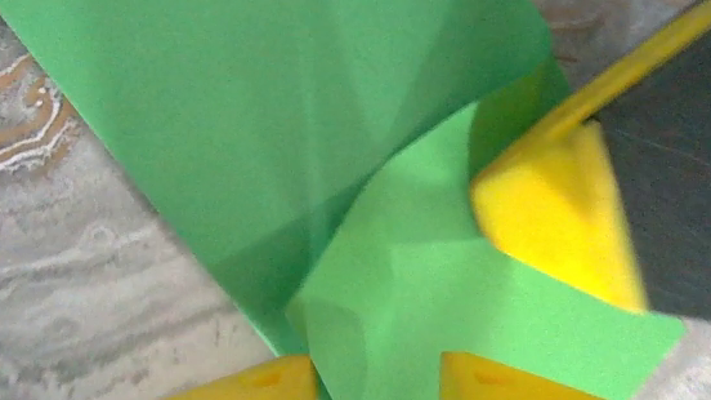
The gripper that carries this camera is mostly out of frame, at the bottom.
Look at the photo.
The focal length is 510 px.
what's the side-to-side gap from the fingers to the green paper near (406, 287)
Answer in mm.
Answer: Right 7 millimeters
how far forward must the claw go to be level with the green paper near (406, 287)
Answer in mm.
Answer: 23 millimeters
